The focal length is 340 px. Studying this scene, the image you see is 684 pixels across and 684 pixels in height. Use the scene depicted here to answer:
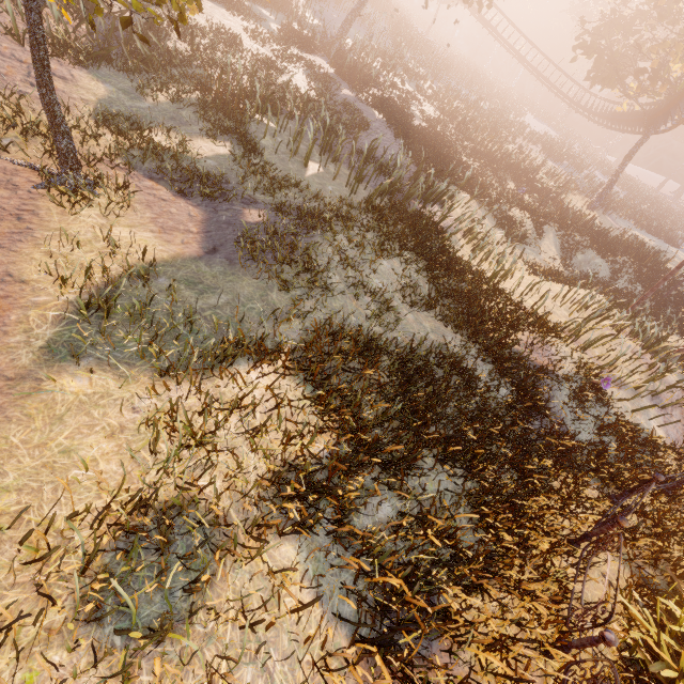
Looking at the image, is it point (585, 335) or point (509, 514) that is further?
point (585, 335)

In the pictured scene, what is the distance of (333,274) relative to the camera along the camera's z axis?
711 centimetres

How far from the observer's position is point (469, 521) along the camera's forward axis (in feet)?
16.9

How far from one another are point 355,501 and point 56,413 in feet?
10.8

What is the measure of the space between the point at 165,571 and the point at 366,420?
2.68 meters

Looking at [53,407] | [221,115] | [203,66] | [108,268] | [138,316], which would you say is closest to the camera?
[53,407]

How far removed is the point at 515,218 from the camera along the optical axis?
59.4 ft

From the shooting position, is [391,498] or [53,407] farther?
[391,498]

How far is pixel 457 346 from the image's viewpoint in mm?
8125

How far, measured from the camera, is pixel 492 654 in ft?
13.4

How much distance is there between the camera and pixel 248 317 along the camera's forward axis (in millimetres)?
4930

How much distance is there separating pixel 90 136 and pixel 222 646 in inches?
359

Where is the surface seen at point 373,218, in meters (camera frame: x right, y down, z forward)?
(0.87, -3.41, 9.44)

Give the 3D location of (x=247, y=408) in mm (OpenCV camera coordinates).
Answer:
(-1111, 784, 4016)

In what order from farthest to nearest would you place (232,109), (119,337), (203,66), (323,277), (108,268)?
1. (203,66)
2. (232,109)
3. (323,277)
4. (108,268)
5. (119,337)

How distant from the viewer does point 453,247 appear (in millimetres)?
11906

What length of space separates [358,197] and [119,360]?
8759 mm

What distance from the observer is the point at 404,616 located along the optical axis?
3590 mm

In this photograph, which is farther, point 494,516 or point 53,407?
point 494,516

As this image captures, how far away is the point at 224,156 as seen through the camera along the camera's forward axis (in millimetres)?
8891

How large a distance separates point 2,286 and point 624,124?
45.5 metres

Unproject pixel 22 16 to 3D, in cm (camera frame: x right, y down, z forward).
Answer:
(-775, -791, 831)

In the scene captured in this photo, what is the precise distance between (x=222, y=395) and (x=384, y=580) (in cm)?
269
